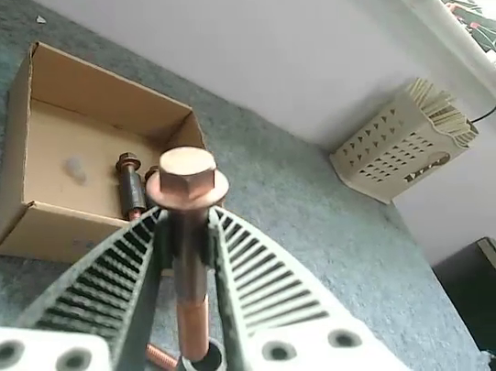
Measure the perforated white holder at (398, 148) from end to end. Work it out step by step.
Actual size ≈ 15.5 cm
Edges: (357, 190), (431, 123)
Size in the image = sqrt((431 - 357)^2 + (190 - 123)^2) = 100 px
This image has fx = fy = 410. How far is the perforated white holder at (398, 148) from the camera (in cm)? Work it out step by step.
Depth = focal length * actual size / size in the image = 410 * 15.5 / 100 = 63.5 cm
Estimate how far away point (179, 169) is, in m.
0.104
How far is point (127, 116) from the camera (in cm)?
37.6
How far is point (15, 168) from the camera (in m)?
0.246
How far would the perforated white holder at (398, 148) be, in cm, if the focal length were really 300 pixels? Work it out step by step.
Depth = focal length * actual size / size in the image = 300 * 15.5 / 100 = 46.5 cm
